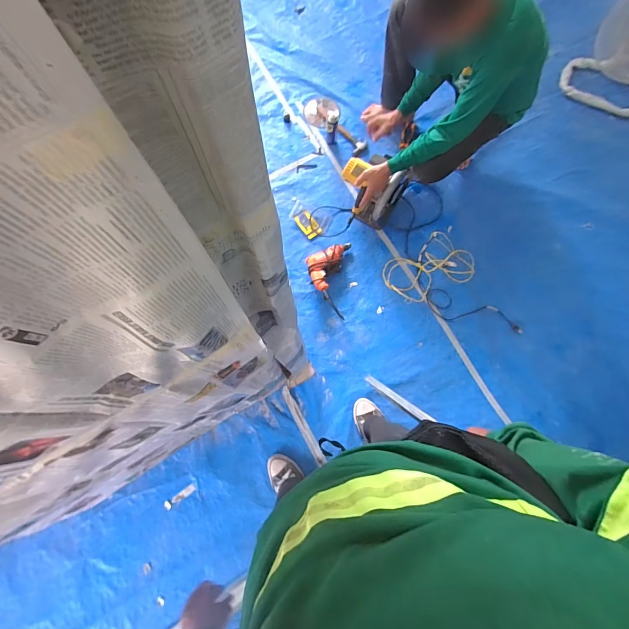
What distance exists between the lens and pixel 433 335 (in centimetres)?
144.9

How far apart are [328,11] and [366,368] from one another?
172.5 cm

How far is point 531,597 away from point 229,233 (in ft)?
1.240

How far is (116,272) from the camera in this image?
0.880 feet

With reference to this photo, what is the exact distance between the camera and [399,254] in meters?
1.545

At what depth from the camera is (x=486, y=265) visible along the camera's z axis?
1.535 meters

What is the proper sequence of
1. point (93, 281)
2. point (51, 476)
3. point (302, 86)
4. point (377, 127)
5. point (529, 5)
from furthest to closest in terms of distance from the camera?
point (302, 86) > point (377, 127) > point (529, 5) > point (51, 476) > point (93, 281)

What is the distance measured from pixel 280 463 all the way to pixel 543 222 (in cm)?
144.8

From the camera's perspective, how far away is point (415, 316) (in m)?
1.469

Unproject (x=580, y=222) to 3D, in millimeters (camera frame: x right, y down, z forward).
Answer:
(1125, -388, 1574)

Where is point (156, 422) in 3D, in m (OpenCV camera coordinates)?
(-0.317, 0.218, 0.749)

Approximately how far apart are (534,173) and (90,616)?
236.8 centimetres

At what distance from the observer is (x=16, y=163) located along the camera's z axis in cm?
17.1

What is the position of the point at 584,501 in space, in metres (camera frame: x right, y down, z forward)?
(0.281, 0.196, 0.389)

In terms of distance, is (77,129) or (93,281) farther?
(93,281)

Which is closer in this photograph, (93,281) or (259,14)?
(93,281)

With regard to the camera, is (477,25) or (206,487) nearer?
(477,25)

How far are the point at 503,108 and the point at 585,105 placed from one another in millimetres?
822

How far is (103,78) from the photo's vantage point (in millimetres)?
206

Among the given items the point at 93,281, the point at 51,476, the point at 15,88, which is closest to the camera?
the point at 15,88

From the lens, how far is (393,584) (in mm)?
241

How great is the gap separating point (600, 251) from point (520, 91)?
78.4 cm

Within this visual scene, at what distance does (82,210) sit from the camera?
0.691 ft
